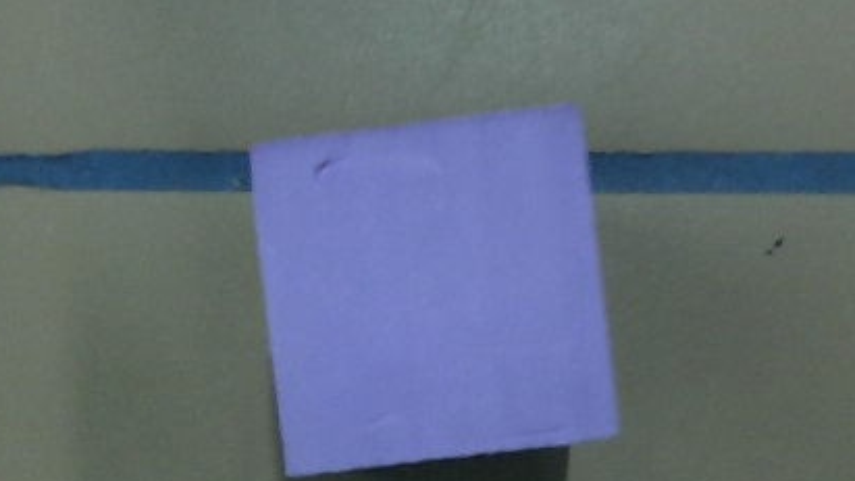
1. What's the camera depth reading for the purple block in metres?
0.184 m
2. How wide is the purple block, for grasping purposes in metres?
0.063 m
